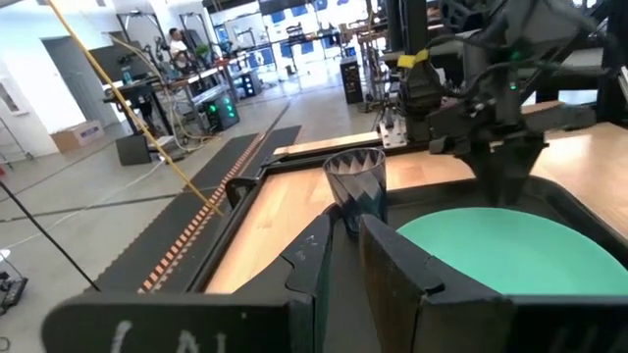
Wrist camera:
- left shift needed to align gripper with the dark cup near (354, 162)? Return a boolean.
- false
- how far do I still have to push forward to be even with the dark cup near (354, 162)
A rough figure will do. Tell me briefly.
- Something like 382 millimeters.
